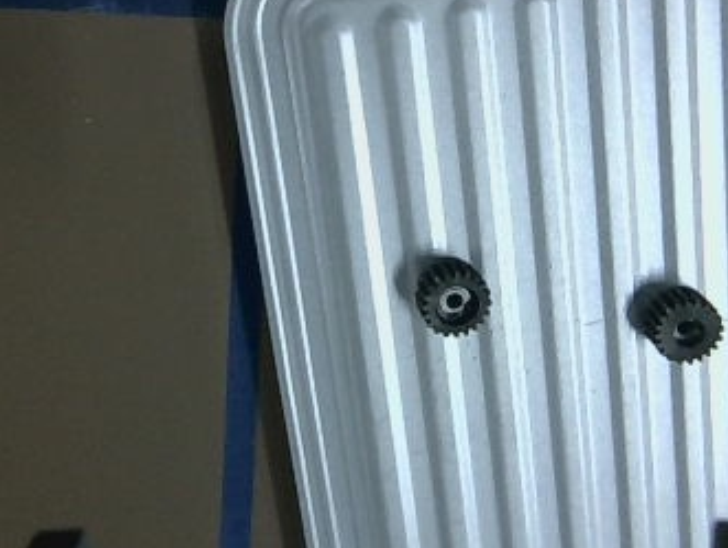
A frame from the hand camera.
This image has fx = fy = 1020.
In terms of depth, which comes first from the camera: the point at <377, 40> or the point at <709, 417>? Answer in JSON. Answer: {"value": "point at <377, 40>"}
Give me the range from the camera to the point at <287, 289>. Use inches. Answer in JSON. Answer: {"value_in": 12.1}
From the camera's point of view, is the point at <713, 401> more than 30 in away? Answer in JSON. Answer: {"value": false}
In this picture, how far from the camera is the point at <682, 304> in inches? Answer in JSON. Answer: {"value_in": 12.4}
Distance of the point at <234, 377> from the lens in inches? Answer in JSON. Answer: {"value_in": 12.6}
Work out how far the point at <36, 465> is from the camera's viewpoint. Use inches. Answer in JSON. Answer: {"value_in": 12.8}
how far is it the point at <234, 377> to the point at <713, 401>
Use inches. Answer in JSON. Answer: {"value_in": 6.1}
